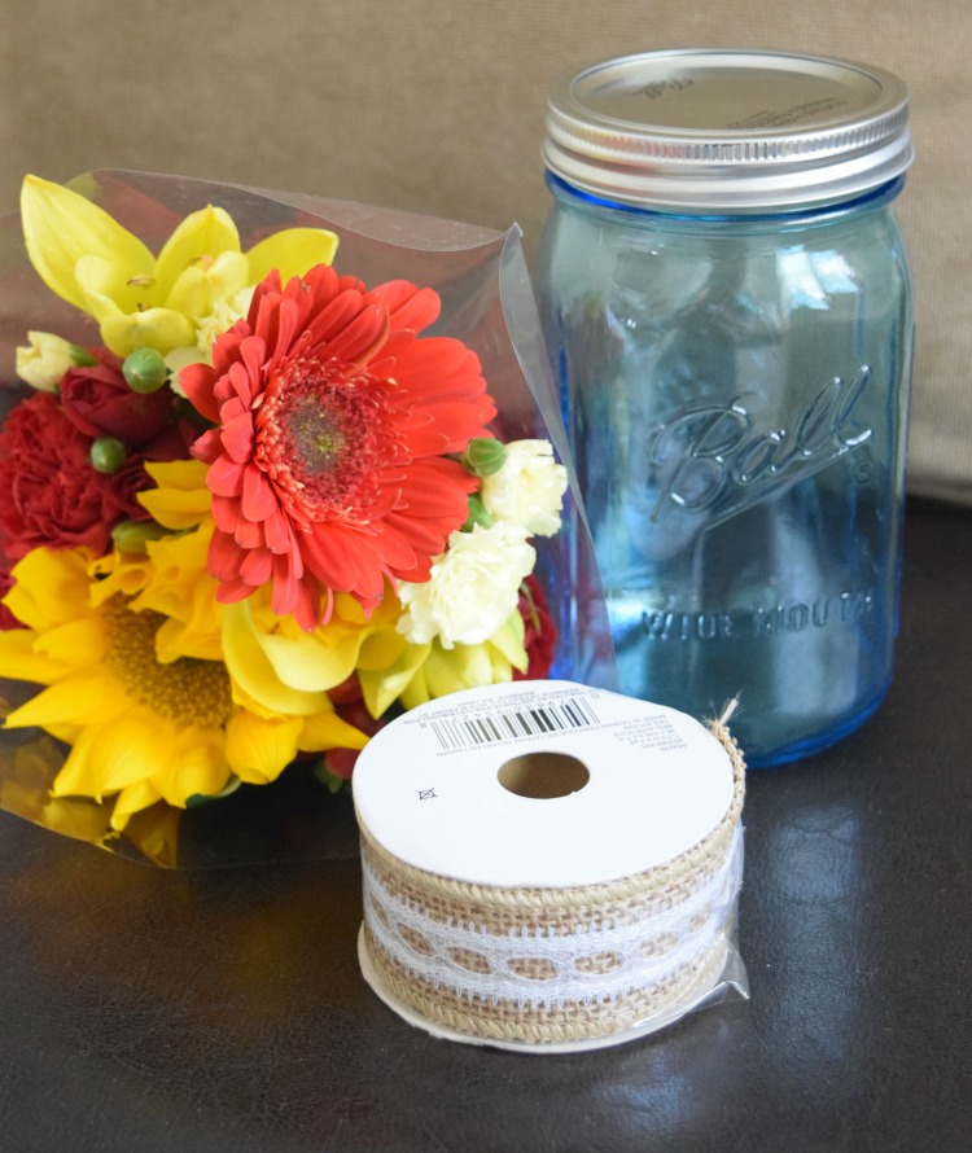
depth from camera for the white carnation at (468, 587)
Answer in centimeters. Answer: Looks like 54.4 centimeters.
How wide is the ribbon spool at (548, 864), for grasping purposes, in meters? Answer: roughly 0.085 meters
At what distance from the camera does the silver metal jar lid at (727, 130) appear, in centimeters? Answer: Depth: 54.8 centimeters.
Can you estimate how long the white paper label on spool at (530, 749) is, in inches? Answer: My estimate is 3.4 inches.
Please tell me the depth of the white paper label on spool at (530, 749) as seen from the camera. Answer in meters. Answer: That's 0.531 meters.
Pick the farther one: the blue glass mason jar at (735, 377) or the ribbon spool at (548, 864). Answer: The blue glass mason jar is further.
